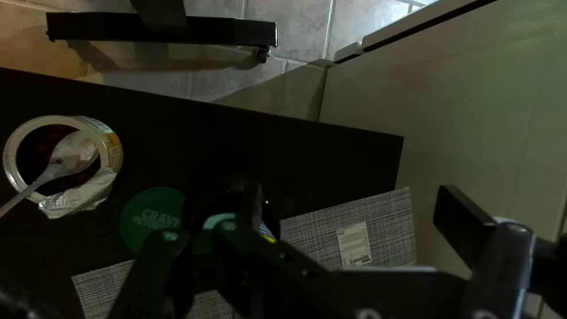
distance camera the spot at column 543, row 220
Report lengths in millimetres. 402 mm
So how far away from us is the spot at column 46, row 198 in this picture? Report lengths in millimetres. 310 mm
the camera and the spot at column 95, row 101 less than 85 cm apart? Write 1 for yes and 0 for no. 1
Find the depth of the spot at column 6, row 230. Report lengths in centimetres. 35.8 cm
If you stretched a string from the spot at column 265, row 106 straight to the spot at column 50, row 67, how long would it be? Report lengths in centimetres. 64.6 cm
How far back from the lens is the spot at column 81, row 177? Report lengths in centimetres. 32.0 cm
